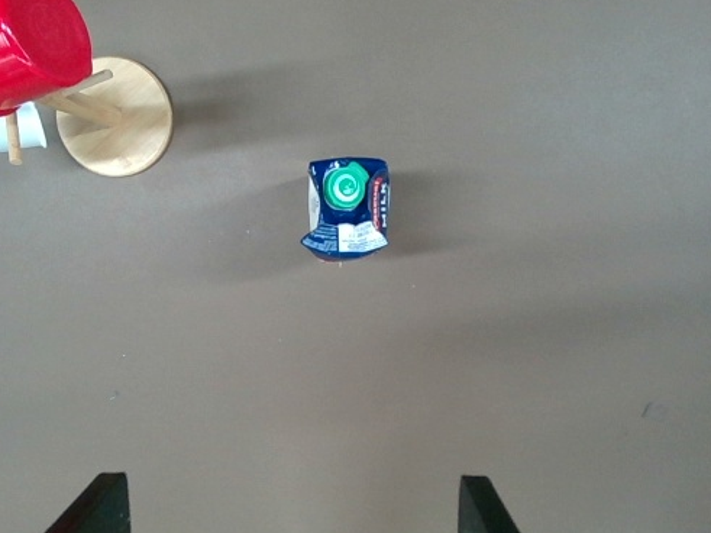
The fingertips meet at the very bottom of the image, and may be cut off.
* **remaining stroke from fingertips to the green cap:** 0.26 m
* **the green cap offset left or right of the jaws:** 0.02 m right
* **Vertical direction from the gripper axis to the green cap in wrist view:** Up
